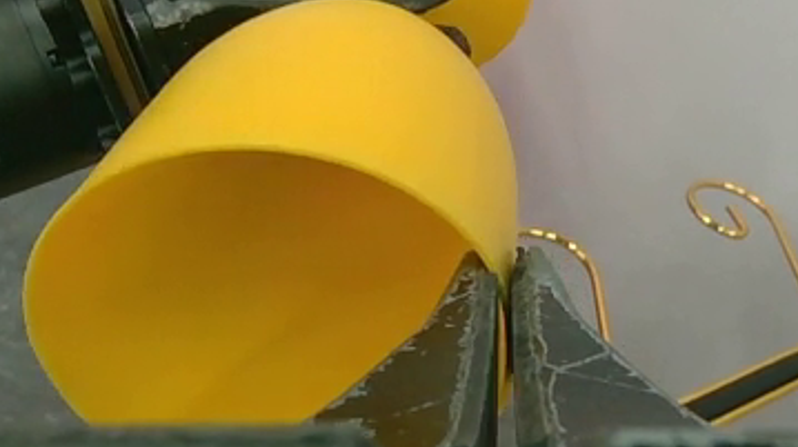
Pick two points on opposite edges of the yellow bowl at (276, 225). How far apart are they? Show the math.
Actual size ≈ 9.2 cm
Edges: (52, 377), (478, 78)
Size in pixels = √((478 − 52)² + (377 − 78)²) = 520 px
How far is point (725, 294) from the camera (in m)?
0.68
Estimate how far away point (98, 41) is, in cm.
20.0
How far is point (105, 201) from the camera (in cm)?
15.5
